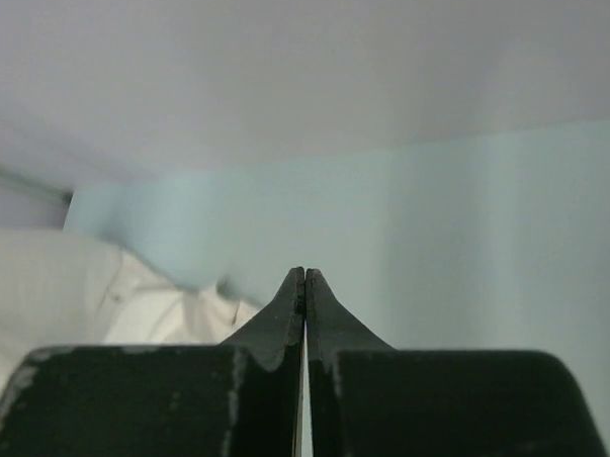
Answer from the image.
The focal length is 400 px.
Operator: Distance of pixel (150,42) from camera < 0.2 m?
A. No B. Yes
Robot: A. No
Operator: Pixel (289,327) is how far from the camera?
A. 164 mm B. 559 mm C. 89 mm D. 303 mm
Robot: C. 89 mm
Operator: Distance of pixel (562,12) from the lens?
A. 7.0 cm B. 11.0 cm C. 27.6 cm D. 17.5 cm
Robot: C. 27.6 cm
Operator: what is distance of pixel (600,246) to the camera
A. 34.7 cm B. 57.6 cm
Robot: A. 34.7 cm
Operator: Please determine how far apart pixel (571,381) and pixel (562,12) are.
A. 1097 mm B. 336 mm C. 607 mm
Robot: B. 336 mm
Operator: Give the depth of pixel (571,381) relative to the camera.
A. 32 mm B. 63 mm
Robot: A. 32 mm
